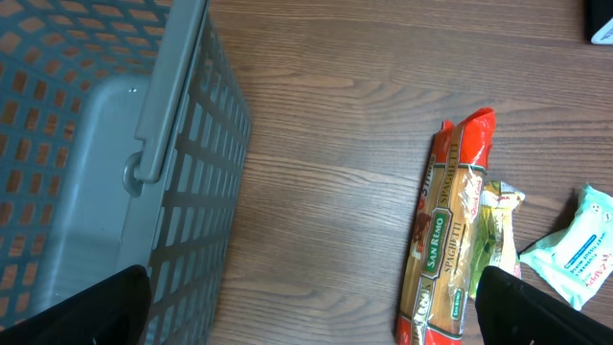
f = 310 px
(1) Please tell me the depth of the basket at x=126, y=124 as seen from the camera. Tell me briefly.
Solution: Depth: 42.9 cm.
(2) How far left/right must the TCP travel to sit in line with the basket? Tell me briefly.
Solution: 25.1 cm left to line up with the basket.
